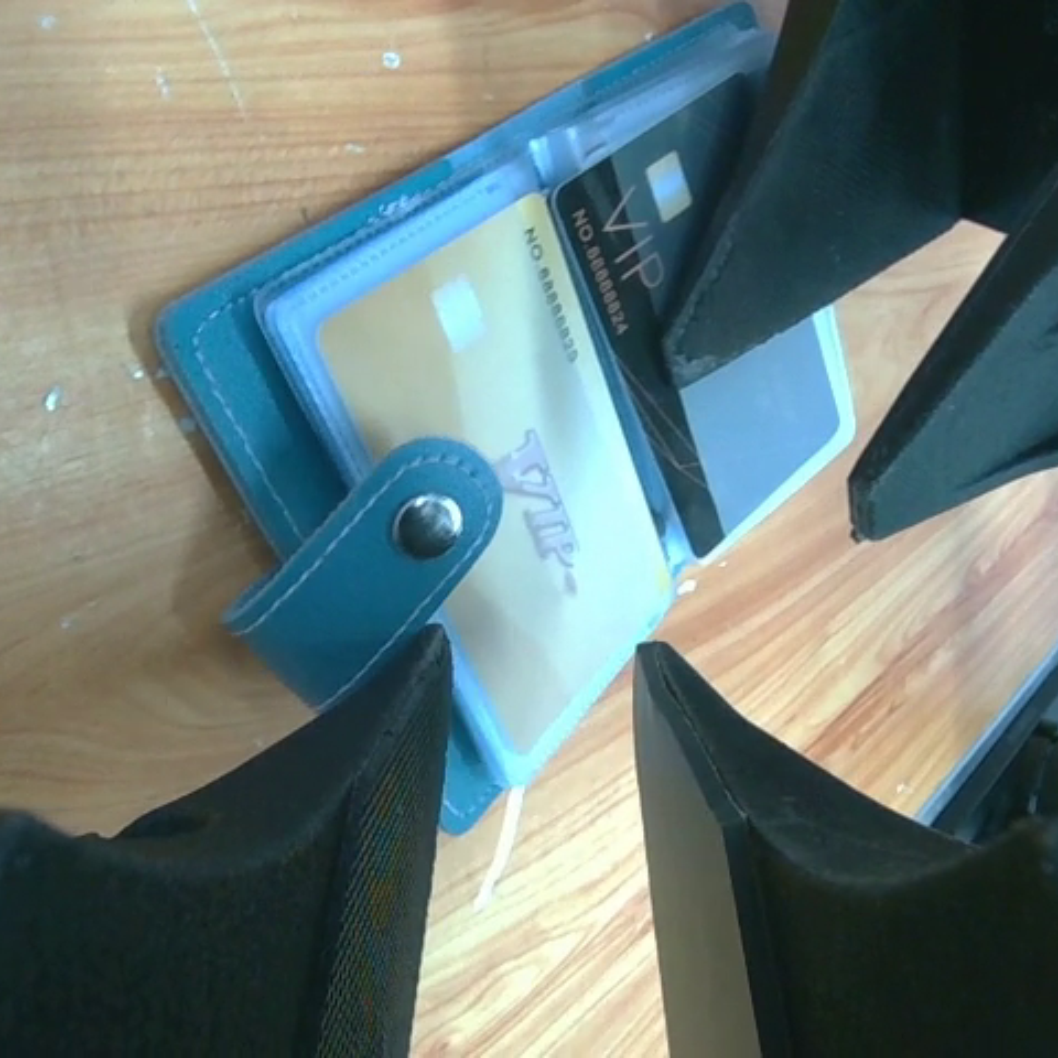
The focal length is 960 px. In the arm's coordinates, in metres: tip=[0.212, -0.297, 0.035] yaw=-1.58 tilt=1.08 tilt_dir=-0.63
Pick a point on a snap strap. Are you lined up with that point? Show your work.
Snap strap: pixel (371, 563)
Spot straight below the gripper: (470, 641)
Gap right in the image ≈ -0.029 m
Gap up in the image ≈ 0.017 m
Image right, in the arm's axes = (cos(yaw), sin(yaw)) = (cos(-1.58), sin(-1.58)) = (-0.009, -1.000)
Image up, in the arm's axes = (-sin(yaw), cos(yaw)) = (1.000, -0.009)
Move = gap right × image right + gap up × image up = -0.029 × (-0.009, -1.000) + 0.017 × (1.000, -0.009) = (0.017, 0.029) m
Goal = tip + move = (0.212, -0.297) + (0.017, 0.029) = (0.229, -0.268) m
Length of the move = √(0.017² + 0.029²) = 0.034 m
Lined up (within 0.02 m)? 0.034 ≥ 0.02, so no
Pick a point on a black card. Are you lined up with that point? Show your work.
Black card: pixel (633, 221)
Spot straight below the gripper: (470, 641)
Gap right in the image ≈ 0.034 m
Gap up in the image ≈ 0.075 m
Image right, in the arm's axes = (cos(yaw), sin(yaw)) = (cos(-1.58), sin(-1.58)) = (-0.009, -1.000)
Image up, in the arm's axes = (-sin(yaw), cos(yaw)) = (1.000, -0.009)
Move = gap right × image right + gap up × image up = 0.034 × (-0.009, -1.000) + 0.075 × (1.000, -0.009) = (0.075, -0.035) m
Goal = tip + move = (0.212, -0.297) + (0.075, -0.035) = (0.287, -0.332) m
Length of the move = √(0.075² + (-0.035)²) = 0.083 m
Lined up (within 0.02 m)? 0.083 ≥ 0.02, so no
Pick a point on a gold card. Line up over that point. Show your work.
Gold card: pixel (523, 441)
Spot straight below the gripper: (470, 641)
Gap right in the image ≈ 0.011 m
Gap up in the image ≈ 0.034 m
Image right, in the arm's axes = (cos(yaw), sin(yaw)) = (cos(-1.58), sin(-1.58)) = (-0.009, -1.000)
Image up, in the arm's axes = (-sin(yaw), cos(yaw)) = (1.000, -0.009)
Move = gap right × image right + gap up × image up = 0.011 × (-0.009, -1.000) + 0.034 × (1.000, -0.009) = (0.034, -0.011) m
Goal = tip + move = (0.212, -0.297) + (0.034, -0.011) = (0.246, -0.308) m
Length of the move = √(0.034² + (-0.011)²) = 0.036 m
Lined up before moving (within 0.02 m)? 0.036 ≥ 0.02, so no
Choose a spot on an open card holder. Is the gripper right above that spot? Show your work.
Open card holder: pixel (214, 364)
Spot straight below the gripper: (470, 641)
Gap right in the image ≈ -0.044 m
Gap up in the image ≈ 0.043 m
Image right, in the arm's axes = (cos(yaw), sin(yaw)) = (cos(-1.58), sin(-1.58)) = (-0.009, -1.000)
Image up, in the arm's axes = (-sin(yaw), cos(yaw)) = (1.000, -0.009)
Move = gap right × image right + gap up × image up = -0.044 × (-0.009, -1.000) + 0.043 × (1.000, -0.009) = (0.043, 0.044) m
Goal = tip + move = (0.212, -0.297) + (0.043, 0.044) = (0.255, -0.253) m
Length of the move = √(0.043² + 0.044²) = 0.062 m
Lined up (within 0.02 m)? 0.062 ≥ 0.02, so no
